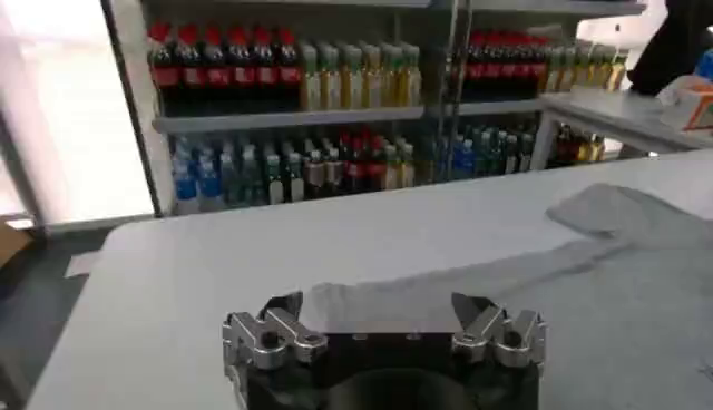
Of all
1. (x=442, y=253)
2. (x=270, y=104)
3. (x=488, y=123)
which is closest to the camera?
(x=442, y=253)

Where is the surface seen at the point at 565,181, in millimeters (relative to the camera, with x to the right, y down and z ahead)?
(340, -47, 599)

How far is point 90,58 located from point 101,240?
81.5 cm

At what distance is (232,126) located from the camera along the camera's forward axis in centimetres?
114.6

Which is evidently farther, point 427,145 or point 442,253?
point 427,145

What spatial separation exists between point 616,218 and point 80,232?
214.1 centimetres

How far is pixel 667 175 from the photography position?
2.095 feet

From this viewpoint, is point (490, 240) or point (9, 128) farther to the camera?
point (9, 128)

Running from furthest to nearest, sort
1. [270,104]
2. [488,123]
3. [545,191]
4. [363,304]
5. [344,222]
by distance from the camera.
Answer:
[488,123] > [270,104] > [545,191] > [344,222] > [363,304]

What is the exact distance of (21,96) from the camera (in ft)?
4.819

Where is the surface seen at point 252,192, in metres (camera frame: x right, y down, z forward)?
(-0.364, -0.061, 1.272)

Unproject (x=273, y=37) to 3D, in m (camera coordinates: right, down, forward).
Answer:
(-0.271, -0.556, 1.180)

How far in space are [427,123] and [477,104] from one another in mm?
210

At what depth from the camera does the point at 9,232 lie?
151.3cm

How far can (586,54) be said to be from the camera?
1.494 m

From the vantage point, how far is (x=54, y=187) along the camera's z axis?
1649 millimetres

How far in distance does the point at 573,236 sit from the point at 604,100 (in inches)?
39.98

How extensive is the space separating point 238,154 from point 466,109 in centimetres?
83.7

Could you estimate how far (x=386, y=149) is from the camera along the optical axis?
137.4 cm

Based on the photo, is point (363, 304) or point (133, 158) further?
point (133, 158)

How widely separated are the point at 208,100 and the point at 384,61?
594 mm

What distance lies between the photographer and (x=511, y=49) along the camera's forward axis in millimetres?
1382

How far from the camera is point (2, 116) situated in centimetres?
145.8
